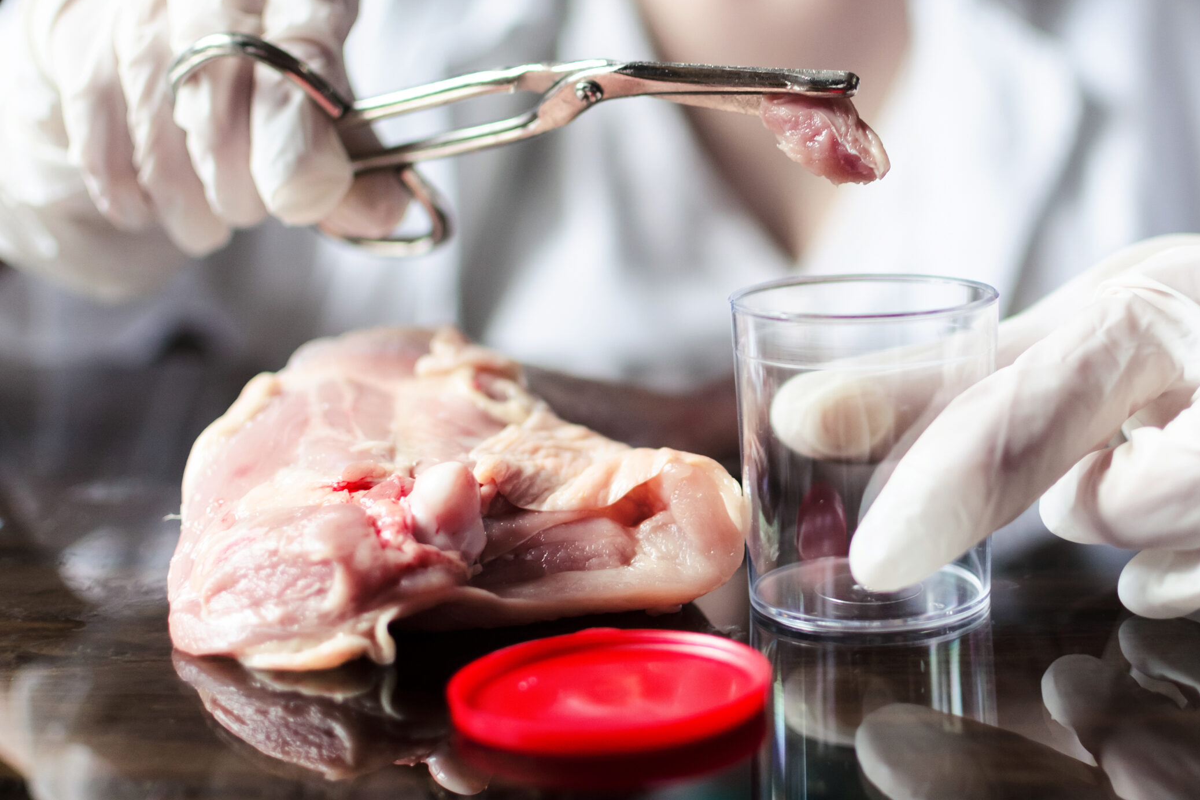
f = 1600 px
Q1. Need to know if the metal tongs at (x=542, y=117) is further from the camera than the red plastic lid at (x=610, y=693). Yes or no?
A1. yes

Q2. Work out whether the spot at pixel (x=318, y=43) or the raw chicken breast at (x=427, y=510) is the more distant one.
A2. The spot at pixel (x=318, y=43), it's more distant.

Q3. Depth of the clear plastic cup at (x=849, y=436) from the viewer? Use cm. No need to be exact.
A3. The clear plastic cup at (x=849, y=436) sits about 34 centimetres away.

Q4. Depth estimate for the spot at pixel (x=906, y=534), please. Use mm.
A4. Its depth is about 317 millimetres.

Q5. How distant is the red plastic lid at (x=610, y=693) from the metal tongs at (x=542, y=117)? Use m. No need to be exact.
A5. Roughly 0.15 metres.

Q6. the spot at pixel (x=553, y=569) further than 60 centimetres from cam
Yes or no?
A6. no

